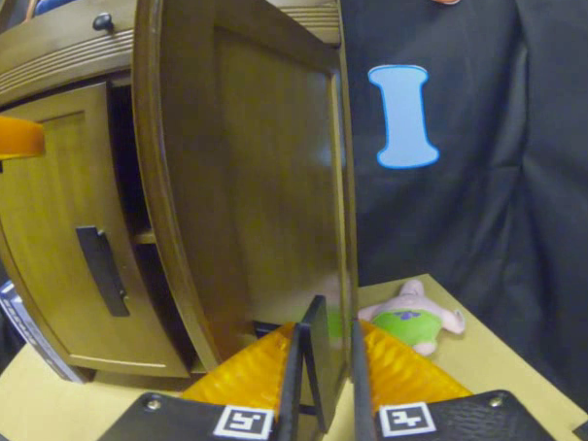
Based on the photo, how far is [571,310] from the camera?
1.976 ft

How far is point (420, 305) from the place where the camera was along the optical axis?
522 mm

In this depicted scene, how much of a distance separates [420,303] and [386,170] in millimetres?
371

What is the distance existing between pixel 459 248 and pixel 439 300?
0.853ft

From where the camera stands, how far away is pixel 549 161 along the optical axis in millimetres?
642

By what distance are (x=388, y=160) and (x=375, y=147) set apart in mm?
49

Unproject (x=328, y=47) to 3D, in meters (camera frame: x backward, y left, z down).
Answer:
(-0.261, -0.030, -0.194)

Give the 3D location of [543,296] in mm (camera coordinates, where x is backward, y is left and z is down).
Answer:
(-726, -780, 299)

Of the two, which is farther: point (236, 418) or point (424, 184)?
point (424, 184)

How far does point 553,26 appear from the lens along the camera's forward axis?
0.470 m

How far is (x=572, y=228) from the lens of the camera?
1.959ft

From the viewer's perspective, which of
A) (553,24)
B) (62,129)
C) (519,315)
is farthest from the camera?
(519,315)

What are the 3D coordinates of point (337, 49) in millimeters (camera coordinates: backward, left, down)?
(-280, -43, -206)

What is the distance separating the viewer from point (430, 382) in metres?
0.083

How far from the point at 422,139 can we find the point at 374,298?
18.65 inches

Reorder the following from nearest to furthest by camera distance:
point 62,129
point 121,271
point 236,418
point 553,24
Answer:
1. point 236,418
2. point 62,129
3. point 121,271
4. point 553,24

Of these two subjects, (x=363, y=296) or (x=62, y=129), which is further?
(x=363, y=296)

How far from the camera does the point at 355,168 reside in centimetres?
71.3

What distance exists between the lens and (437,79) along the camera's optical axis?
25.60 inches

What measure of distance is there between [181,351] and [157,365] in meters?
0.055

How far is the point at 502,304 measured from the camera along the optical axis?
2.920 feet

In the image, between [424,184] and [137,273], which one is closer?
[137,273]

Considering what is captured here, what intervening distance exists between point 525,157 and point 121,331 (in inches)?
42.43
